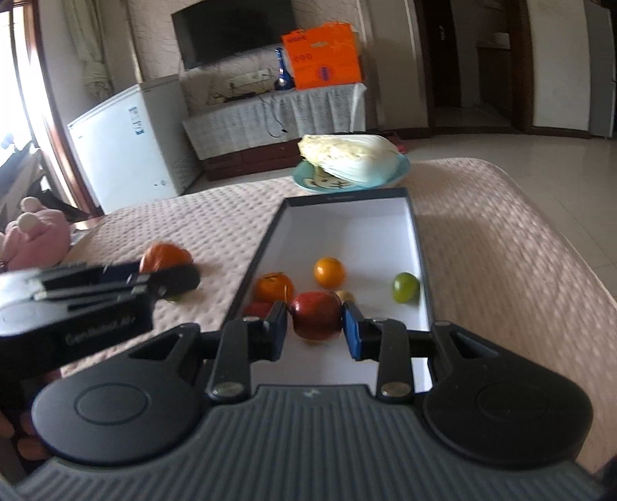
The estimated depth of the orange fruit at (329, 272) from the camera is 0.28 metres.
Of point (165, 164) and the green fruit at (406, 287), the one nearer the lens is the green fruit at (406, 287).
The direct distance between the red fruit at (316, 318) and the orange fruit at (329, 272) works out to 0.16 metres.
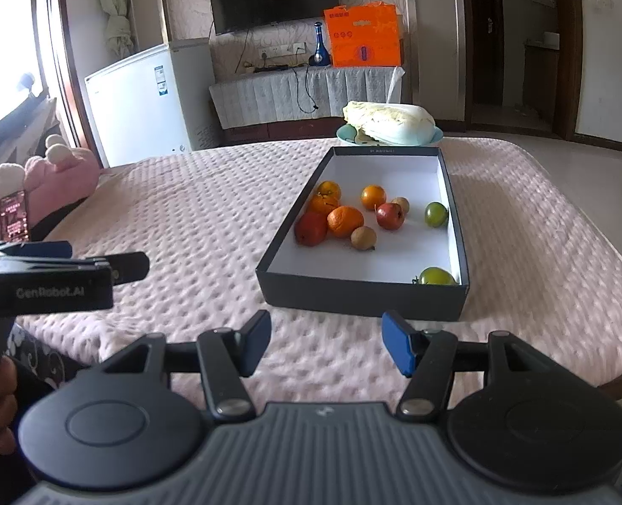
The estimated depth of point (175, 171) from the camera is 0.62 metres.
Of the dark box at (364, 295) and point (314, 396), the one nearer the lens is point (314, 396).
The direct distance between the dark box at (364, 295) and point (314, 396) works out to 0.09 metres.
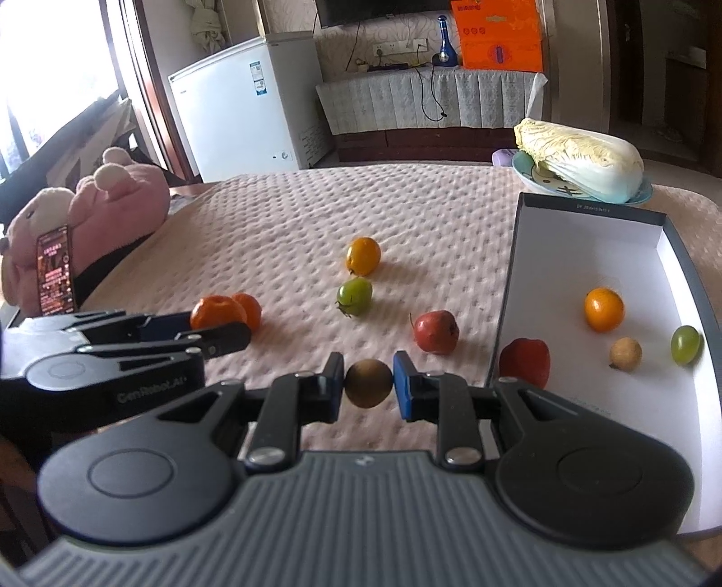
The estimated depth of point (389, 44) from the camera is 1.73 metres.
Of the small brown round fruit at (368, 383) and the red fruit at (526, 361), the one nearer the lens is the small brown round fruit.
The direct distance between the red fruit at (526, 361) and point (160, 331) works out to 0.24 metres.
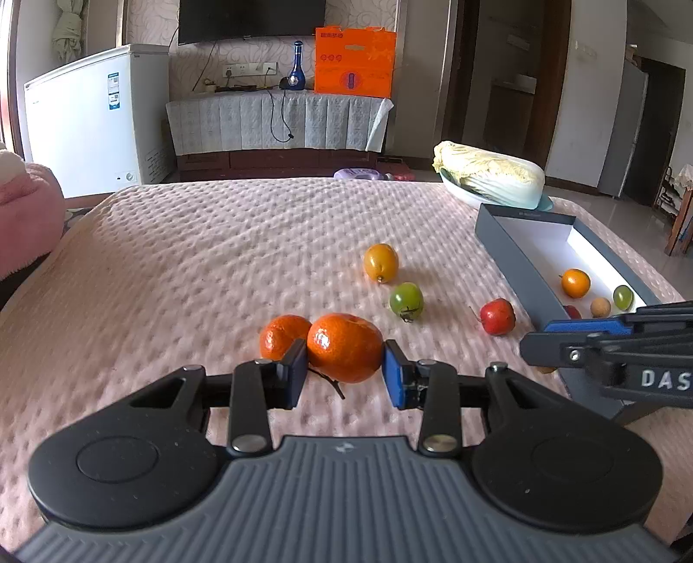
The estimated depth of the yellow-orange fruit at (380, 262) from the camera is 0.29 metres.
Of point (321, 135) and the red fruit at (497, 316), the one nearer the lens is the red fruit at (497, 316).
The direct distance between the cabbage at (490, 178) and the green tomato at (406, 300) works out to 0.32 metres.
